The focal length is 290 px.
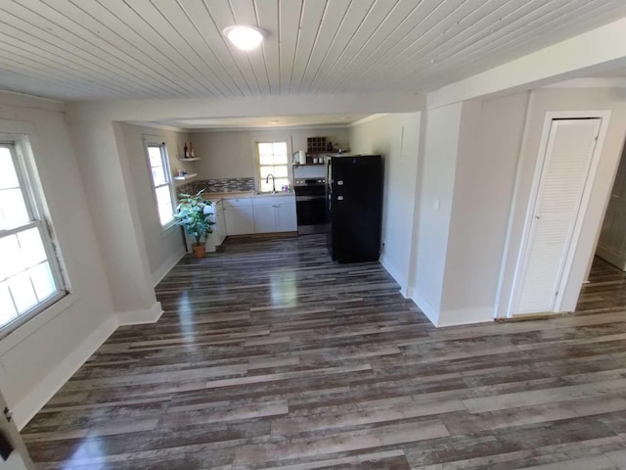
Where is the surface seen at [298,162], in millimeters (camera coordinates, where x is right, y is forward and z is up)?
(-296, 6133, 1521)

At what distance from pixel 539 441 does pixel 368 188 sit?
10.2ft

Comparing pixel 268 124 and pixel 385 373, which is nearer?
pixel 385 373

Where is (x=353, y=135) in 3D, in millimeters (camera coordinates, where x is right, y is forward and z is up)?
(825, 5969, 2017)

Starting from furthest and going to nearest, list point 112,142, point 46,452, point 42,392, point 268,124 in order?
1. point 268,124
2. point 112,142
3. point 42,392
4. point 46,452

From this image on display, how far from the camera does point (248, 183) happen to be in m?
6.29

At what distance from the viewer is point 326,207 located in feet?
17.4

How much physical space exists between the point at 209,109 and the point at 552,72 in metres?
2.50

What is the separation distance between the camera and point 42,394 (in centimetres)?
216

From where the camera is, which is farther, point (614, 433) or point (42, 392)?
point (42, 392)

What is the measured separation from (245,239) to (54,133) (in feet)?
11.8

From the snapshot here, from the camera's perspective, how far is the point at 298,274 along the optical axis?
414cm

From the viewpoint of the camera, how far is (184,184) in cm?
541

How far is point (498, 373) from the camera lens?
2.31m

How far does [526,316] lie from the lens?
2.99 meters

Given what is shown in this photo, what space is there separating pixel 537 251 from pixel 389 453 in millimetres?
2289

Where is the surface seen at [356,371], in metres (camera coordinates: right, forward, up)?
(0.35, 2.38, -1.10)

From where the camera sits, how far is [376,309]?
3234 millimetres

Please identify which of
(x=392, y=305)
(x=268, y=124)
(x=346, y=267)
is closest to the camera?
(x=392, y=305)

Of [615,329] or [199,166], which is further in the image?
[199,166]

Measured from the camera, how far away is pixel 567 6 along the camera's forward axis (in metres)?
1.04

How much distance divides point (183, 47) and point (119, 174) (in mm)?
1816

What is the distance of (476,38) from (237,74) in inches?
53.7
